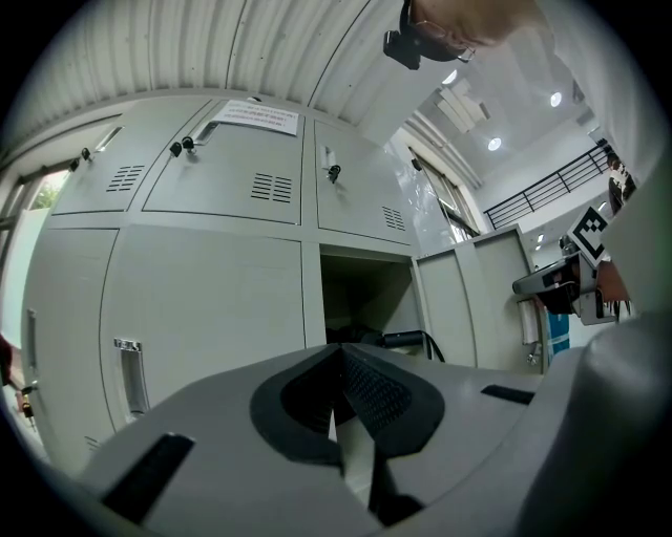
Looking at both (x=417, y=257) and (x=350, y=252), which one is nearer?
(x=350, y=252)

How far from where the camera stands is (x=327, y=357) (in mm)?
89

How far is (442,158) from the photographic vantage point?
11.080 ft

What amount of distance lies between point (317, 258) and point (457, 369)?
217 millimetres

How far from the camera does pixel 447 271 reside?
12.37 inches

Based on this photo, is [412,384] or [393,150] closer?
[412,384]

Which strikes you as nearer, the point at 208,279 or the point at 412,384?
the point at 412,384

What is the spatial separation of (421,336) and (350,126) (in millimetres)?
1650

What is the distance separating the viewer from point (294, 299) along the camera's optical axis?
0.208 metres

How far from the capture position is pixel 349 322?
0.655 m

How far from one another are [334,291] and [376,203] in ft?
1.357

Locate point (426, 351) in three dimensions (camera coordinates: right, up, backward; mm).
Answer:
(199, -189, -305)

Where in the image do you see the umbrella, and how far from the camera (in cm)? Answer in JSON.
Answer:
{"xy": [404, 339], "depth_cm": 32.5}

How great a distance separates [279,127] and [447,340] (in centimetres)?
63.2

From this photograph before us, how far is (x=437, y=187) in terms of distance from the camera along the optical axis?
3.226 metres

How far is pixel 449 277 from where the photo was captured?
309 millimetres

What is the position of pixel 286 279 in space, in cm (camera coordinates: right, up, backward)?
(-7.1, -1.6, -21.1)

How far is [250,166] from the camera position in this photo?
237 mm
